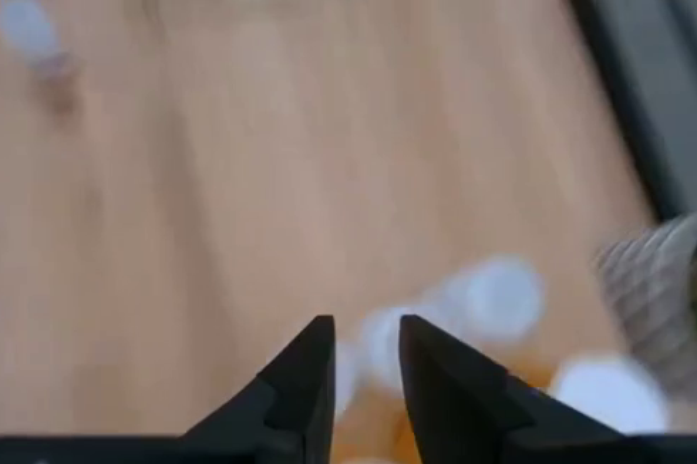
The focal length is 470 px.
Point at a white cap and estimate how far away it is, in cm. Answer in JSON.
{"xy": [602, 385], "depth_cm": 17.2}
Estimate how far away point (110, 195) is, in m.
0.367
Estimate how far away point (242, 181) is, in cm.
23.1
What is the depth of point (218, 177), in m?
0.230
